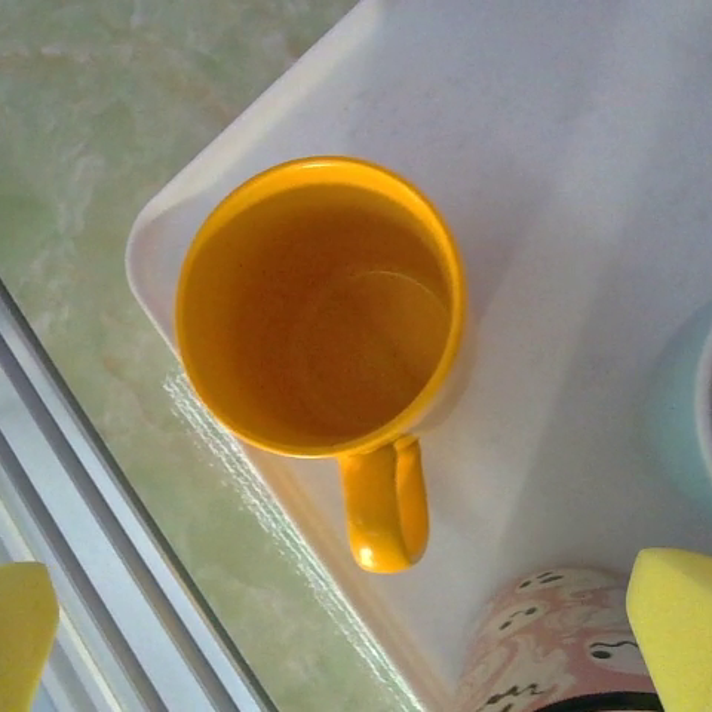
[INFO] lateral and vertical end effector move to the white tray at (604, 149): 4 in right and 2 in up.
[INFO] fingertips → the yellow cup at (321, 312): 6 in.
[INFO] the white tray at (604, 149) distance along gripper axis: 7 in.
